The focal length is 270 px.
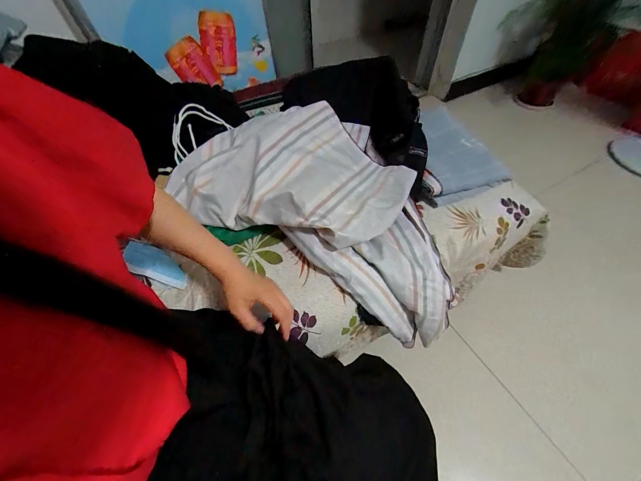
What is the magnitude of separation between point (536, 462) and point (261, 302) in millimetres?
936

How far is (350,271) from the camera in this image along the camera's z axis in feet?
1.807

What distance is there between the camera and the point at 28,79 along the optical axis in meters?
0.190

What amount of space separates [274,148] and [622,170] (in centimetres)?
192.7

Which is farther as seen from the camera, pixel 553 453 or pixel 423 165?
pixel 553 453

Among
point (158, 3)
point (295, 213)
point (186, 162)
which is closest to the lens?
point (295, 213)

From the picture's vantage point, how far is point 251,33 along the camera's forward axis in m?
1.153

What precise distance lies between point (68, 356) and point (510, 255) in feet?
3.860

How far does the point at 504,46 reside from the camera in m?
1.823

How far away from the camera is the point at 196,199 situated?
56.3 centimetres

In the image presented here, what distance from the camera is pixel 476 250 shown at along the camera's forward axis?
66.6 centimetres

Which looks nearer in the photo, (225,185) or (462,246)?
(225,185)

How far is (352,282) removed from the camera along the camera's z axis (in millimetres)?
552

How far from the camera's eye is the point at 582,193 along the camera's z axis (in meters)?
1.529

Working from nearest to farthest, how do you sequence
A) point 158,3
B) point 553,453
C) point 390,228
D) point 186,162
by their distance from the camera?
point 390,228 < point 186,162 < point 553,453 < point 158,3

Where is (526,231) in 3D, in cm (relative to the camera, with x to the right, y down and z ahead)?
(57.6, -2.5, 76.3)

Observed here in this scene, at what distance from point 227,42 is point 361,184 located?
0.970m

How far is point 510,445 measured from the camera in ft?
2.615

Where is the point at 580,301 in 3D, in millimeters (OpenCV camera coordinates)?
(962, 224, 1008)

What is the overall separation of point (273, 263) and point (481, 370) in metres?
0.807

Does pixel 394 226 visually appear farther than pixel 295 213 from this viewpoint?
Yes

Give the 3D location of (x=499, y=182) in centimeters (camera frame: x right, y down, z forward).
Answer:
(45.6, -14.9, 69.5)

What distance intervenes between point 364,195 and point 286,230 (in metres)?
0.188
